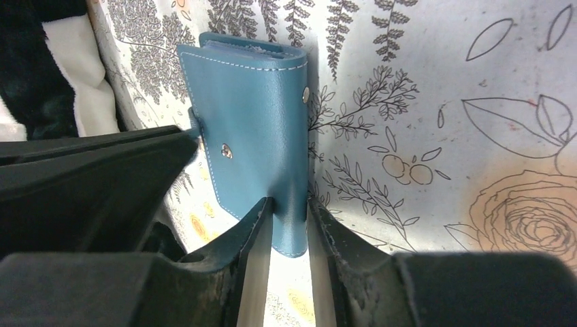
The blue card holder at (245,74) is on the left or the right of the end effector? left
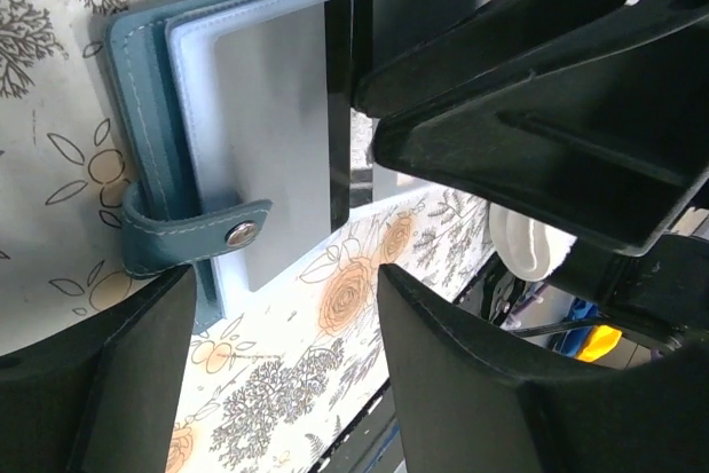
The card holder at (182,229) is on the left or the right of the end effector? left
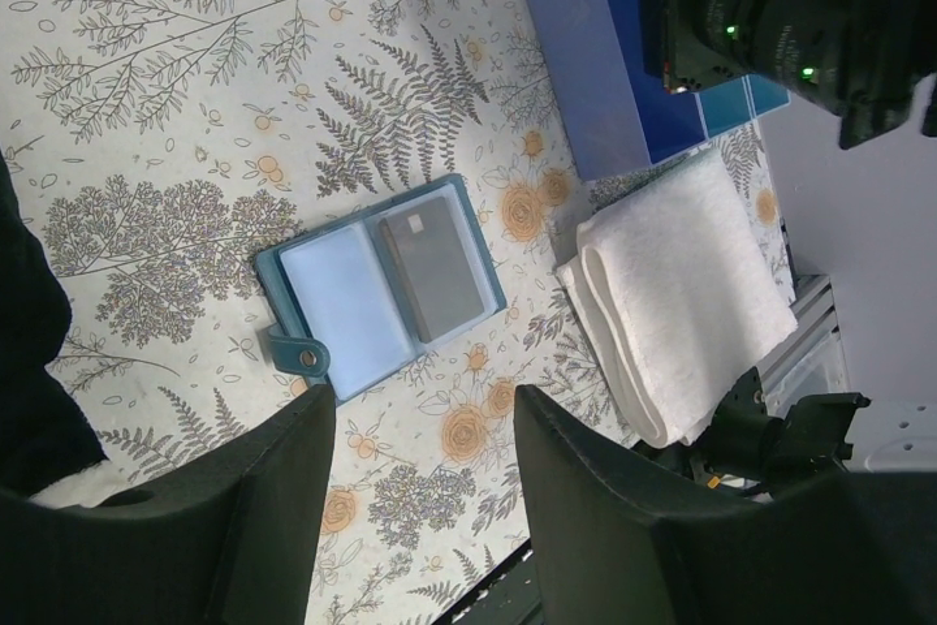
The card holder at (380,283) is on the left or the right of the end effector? left
